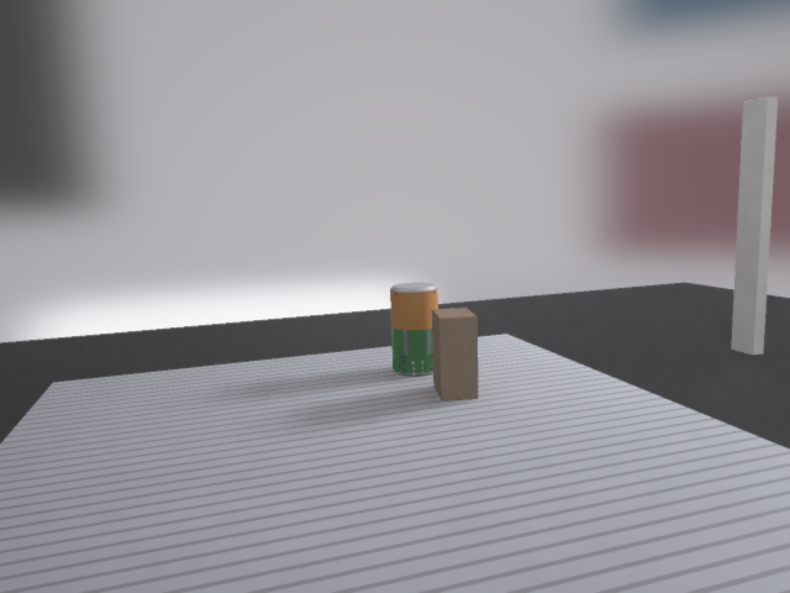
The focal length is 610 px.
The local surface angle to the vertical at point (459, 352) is 0 degrees.
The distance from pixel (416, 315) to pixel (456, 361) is 5 in.
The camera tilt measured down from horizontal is 9 degrees.
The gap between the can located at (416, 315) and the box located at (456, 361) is 2 in.
